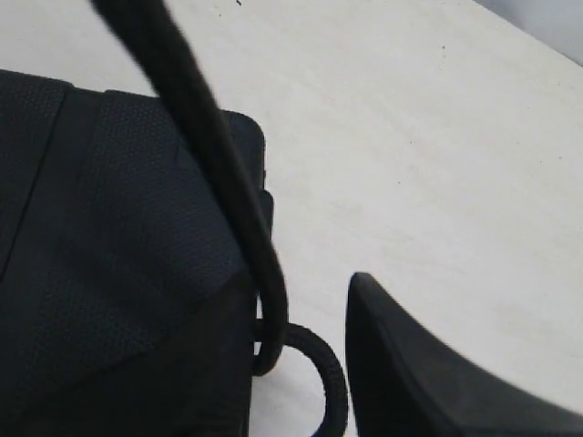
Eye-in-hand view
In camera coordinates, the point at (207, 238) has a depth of 15 cm.
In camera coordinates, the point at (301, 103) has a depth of 27 cm.
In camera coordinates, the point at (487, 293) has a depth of 24 cm.
